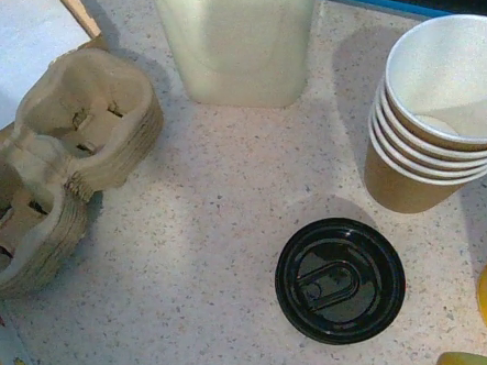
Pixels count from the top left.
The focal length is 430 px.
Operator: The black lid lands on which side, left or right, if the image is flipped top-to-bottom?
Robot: right
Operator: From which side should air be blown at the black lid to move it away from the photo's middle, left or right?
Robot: left
